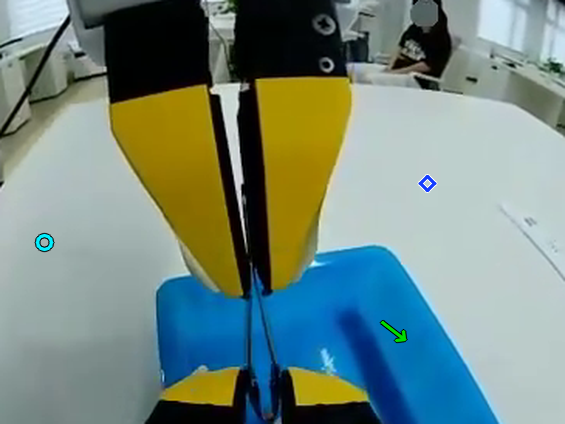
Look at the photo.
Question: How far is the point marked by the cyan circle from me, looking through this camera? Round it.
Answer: 23 centimeters

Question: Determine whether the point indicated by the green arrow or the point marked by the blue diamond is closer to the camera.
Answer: the point indicated by the green arrow

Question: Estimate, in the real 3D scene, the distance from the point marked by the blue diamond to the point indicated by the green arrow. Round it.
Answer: 23 centimeters

